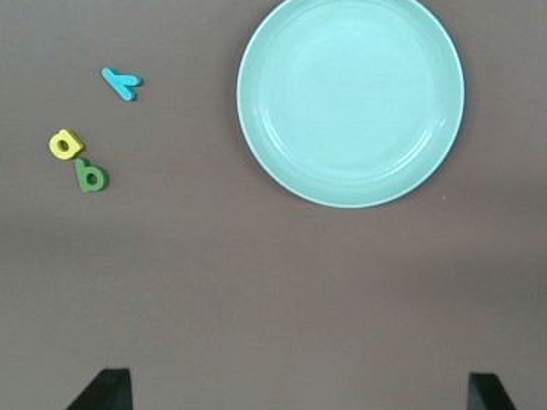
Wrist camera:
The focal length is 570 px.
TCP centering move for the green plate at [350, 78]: Right 2.1 centimetres, up 10.7 centimetres.
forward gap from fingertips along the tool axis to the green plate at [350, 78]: 36.5 centimetres.
